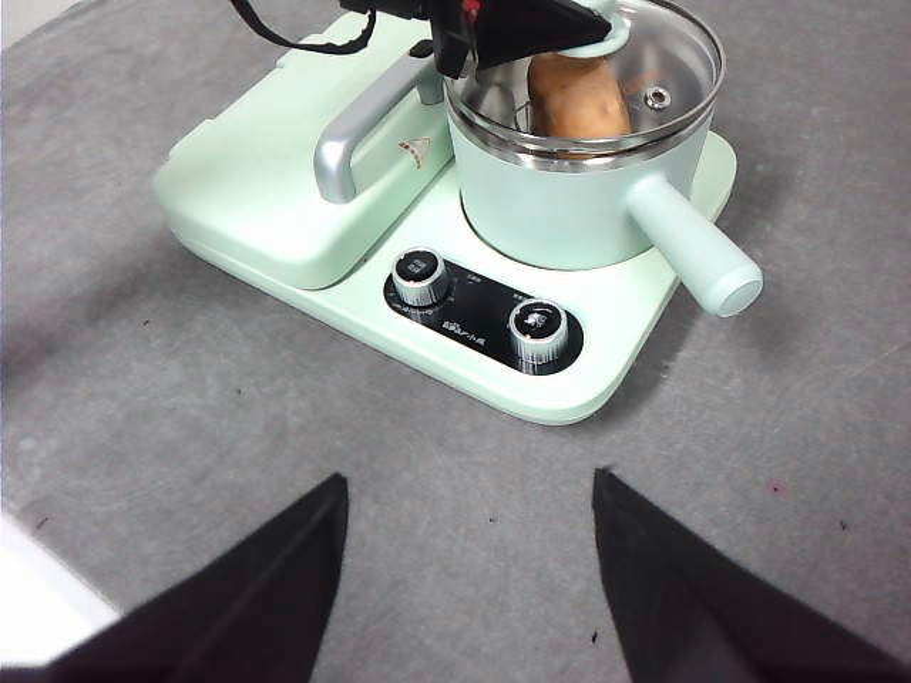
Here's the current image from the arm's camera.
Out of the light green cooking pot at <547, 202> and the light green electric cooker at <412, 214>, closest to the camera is the light green cooking pot.
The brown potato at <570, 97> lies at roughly 14.3 inches from the camera.
